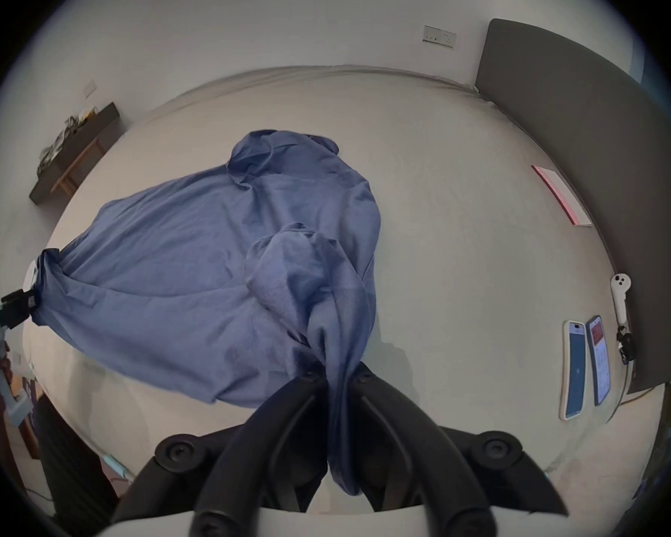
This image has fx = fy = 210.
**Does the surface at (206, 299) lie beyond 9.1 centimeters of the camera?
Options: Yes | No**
Yes

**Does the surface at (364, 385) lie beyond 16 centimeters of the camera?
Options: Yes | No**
No

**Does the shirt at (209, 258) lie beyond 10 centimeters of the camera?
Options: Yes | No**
Yes

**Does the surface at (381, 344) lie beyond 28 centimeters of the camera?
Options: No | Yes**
No

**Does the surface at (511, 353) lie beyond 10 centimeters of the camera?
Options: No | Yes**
Yes

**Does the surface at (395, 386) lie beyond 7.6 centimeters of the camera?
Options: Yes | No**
Yes

